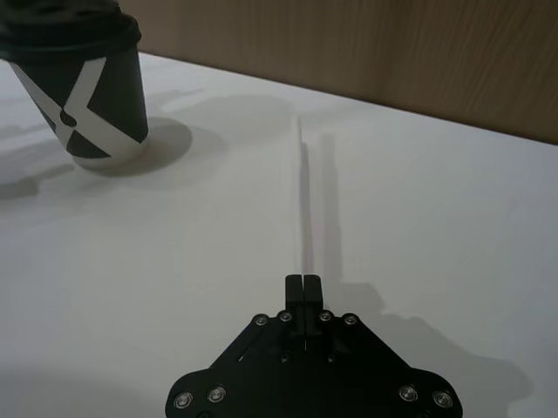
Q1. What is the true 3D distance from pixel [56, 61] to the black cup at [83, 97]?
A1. 2.6 centimeters

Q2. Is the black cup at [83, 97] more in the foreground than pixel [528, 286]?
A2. no

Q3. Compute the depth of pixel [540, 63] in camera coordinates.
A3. 27.9 centimeters

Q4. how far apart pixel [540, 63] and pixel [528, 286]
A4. 19.8 centimeters

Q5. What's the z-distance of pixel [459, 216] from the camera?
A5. 23.2 centimeters

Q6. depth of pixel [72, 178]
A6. 24.2 centimeters

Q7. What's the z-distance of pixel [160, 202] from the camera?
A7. 23.1 centimeters

